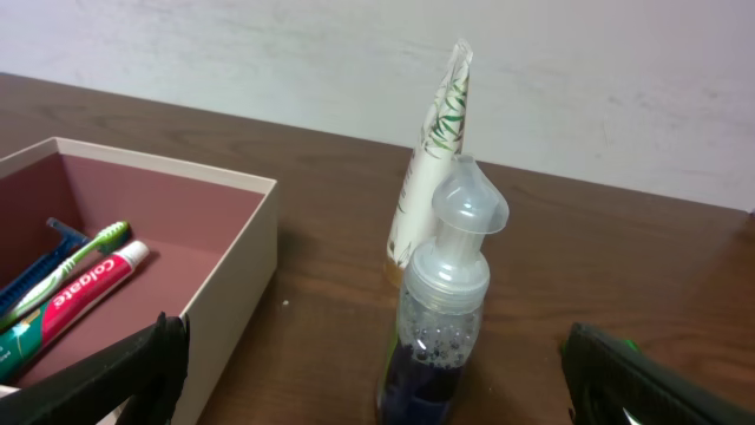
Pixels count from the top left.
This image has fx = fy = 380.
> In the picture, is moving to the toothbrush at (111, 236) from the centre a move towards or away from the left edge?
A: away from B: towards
B
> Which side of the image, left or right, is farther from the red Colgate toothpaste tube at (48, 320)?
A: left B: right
B
